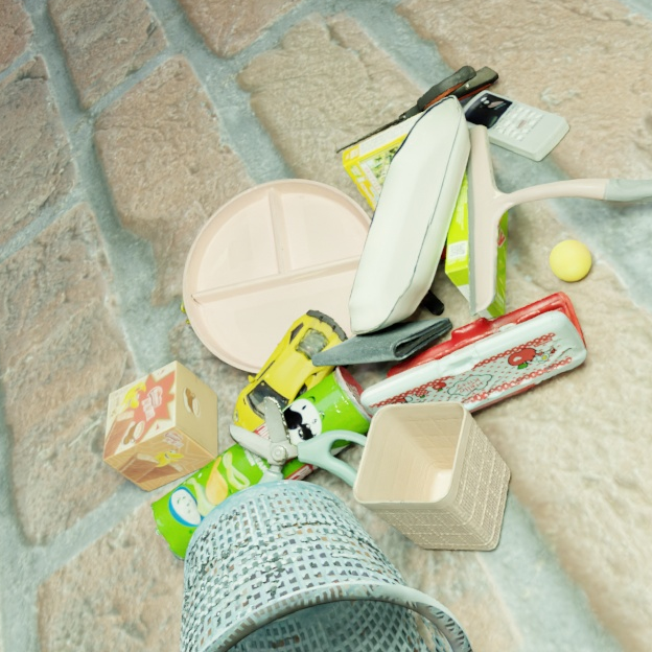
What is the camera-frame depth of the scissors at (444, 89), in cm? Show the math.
Edge pixels: (337, 150), (498, 76)
Actual size across the view ~ 21.0 cm
Apparent size = sqrt((498 - 337)**2 + (150 - 76)**2) = 177 px
Focal length ~ 960 px
Distance from the camera = focal length * actual size / apparent size = 960 * 21.0 / 177 = 113.9 cm
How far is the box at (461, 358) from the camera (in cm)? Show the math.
Edge pixels: (369, 411), (578, 321)
Actual size across the view ~ 21.0 cm
Apparent size = sqrt((578 - 369)**2 + (411 - 321)**2) = 228 px
Distance from the camera = focal length * actual size / apparent size = 960 * 21.0 / 228 = 88.4 cm
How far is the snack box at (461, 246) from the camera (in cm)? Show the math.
Edge pixels: (467, 175), (493, 318)
Actual size across the view ~ 14.9 cm
Apparent size = sqrt((493 - 467)**2 + (318 - 175)**2) = 145 px
Distance from the camera = focal length * actual size / apparent size = 960 * 14.9 / 145 = 98.6 cm
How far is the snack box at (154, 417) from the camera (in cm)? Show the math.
Edge pixels: (161, 367), (161, 486)
Actual size across the view ~ 13.0 cm
Apparent size = 486 - 367 = 119 px
Distance from the camera = focal length * actual size / apparent size = 960 * 13.0 / 119 = 104.9 cm
